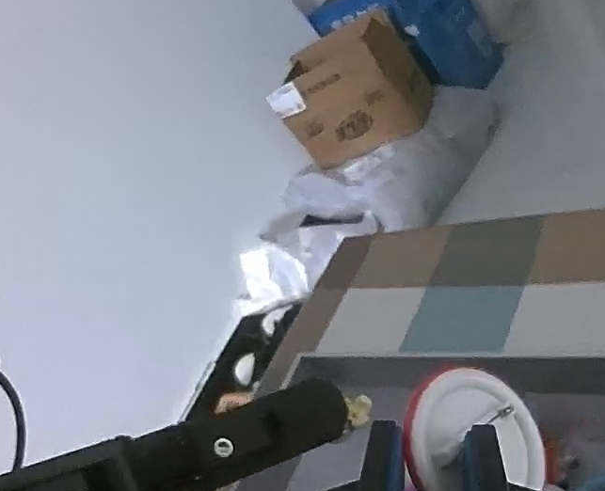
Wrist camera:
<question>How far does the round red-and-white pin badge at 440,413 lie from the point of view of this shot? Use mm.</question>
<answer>Depth: 126 millimetres.</answer>
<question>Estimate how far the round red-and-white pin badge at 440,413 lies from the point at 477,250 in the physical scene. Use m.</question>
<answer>About 0.210 metres apart.</answer>
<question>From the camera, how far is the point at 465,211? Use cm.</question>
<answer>Close to 107.9 centimetres.</answer>
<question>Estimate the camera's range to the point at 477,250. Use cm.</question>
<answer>Estimated at 32.1 centimetres.</answer>
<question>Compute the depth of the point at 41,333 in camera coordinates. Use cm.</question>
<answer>97.1 centimetres.</answer>
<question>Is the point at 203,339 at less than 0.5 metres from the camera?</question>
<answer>No</answer>
